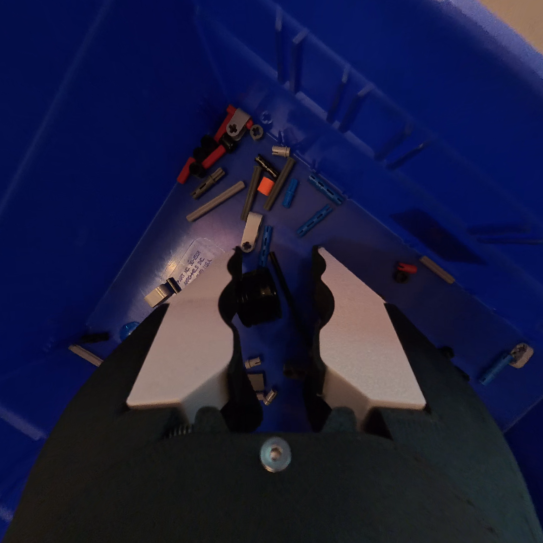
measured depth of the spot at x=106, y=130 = 97 millimetres
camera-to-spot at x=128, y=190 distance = 125 millimetres
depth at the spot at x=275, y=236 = 155 millimetres
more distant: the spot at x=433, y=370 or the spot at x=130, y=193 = The spot at x=130, y=193
